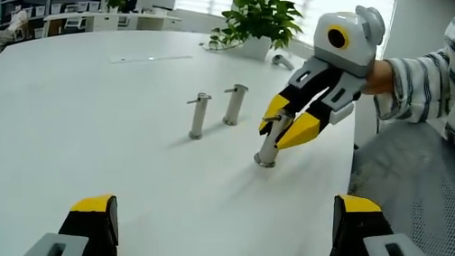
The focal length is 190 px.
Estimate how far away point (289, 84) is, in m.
0.217
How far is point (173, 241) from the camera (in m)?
0.129
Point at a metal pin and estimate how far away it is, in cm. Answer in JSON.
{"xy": [230, 119], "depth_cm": 31.2}
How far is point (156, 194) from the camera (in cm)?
16.7
